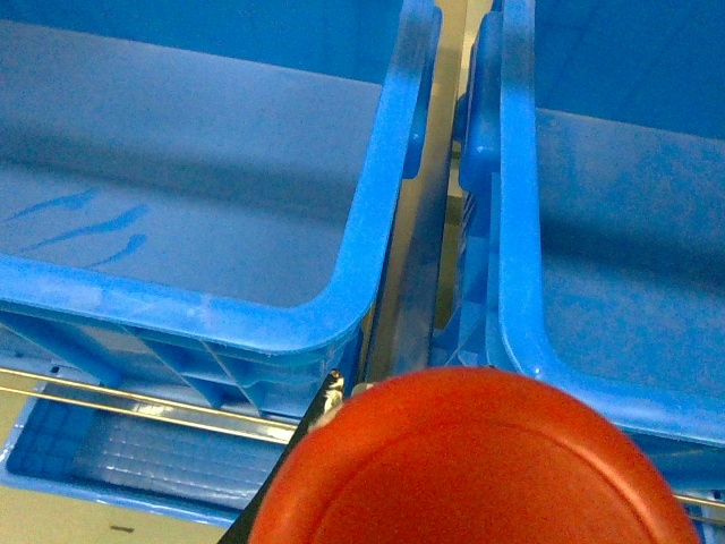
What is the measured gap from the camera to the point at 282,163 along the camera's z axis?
0.37 m

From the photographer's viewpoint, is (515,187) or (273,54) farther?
(273,54)

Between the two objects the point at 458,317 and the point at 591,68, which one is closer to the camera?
the point at 458,317

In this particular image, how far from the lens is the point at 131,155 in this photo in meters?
0.36

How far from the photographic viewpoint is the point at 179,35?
1.320 ft

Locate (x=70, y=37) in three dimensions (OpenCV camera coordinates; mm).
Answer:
(-278, -225, 414)

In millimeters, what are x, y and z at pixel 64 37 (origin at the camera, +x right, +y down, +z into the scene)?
(-284, -225, 414)

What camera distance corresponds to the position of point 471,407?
0.06 meters

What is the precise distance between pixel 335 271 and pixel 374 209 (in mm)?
27

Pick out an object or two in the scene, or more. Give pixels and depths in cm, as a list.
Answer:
- red button [476,465]: 5.9 cm

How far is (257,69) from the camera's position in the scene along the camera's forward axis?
0.41 metres

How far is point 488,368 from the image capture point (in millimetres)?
67

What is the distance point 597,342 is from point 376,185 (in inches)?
9.29

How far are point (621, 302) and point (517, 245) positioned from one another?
0.23 m

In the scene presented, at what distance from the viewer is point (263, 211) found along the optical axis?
346mm

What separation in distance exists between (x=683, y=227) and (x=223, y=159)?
379mm

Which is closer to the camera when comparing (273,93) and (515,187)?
(515,187)

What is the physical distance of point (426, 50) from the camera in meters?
0.20
